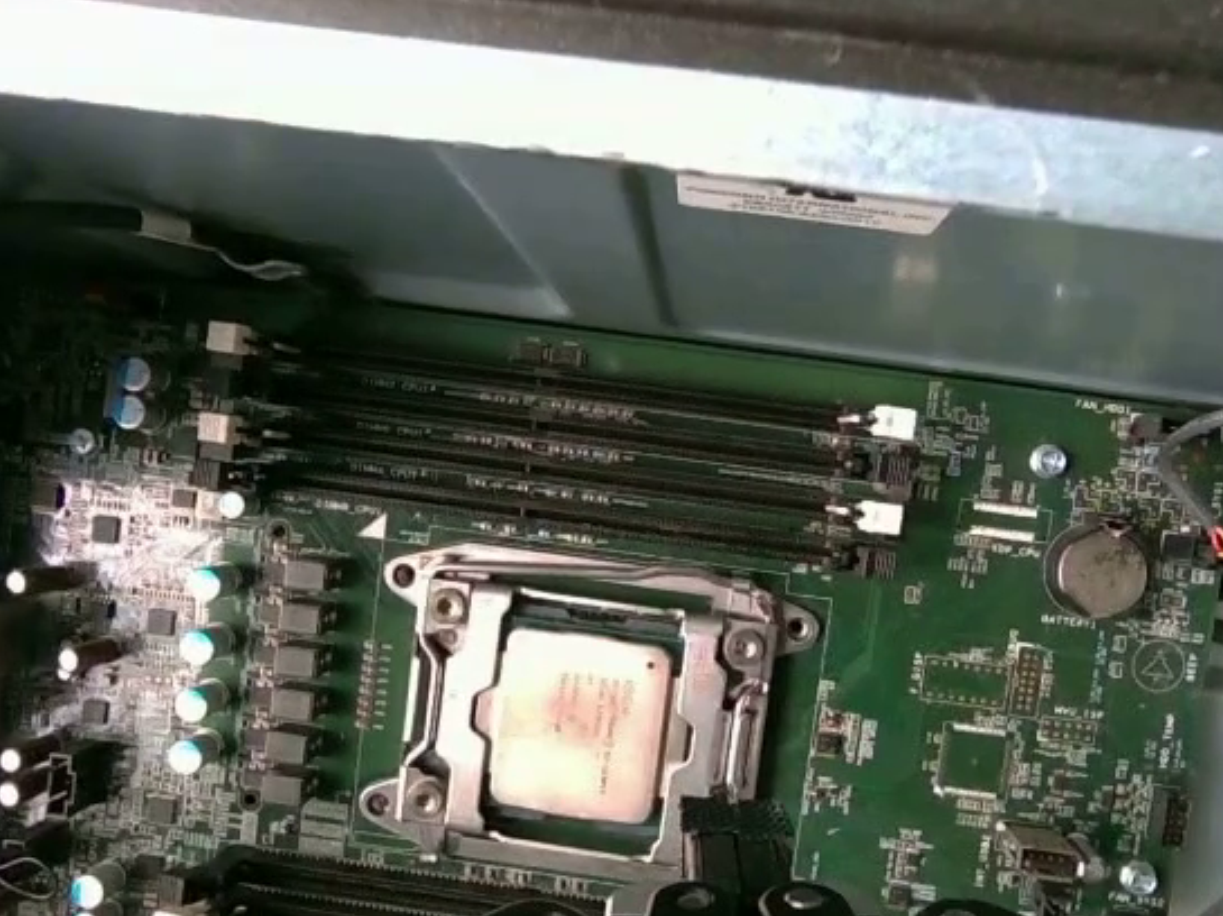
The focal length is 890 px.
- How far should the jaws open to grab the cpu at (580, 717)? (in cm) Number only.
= 4.3
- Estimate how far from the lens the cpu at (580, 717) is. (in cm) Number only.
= 20.4
